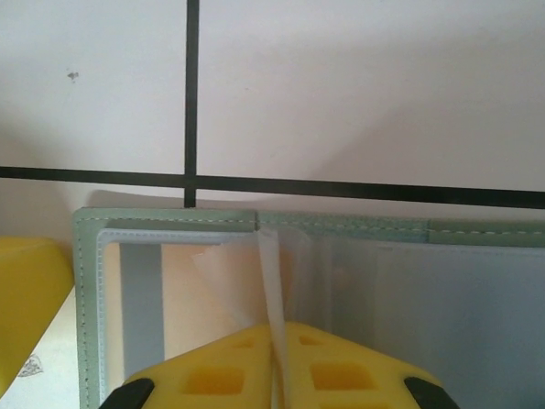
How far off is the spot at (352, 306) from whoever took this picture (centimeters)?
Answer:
Somewhere near 9.6cm.
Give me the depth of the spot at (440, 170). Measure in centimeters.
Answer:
Looks like 8.7cm.
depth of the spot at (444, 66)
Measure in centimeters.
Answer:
Approximately 8.5cm.
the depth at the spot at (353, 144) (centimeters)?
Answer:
9.2cm or so.
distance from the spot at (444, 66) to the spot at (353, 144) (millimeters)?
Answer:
Roughly 27mm in a straight line.
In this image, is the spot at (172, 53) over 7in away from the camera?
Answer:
No
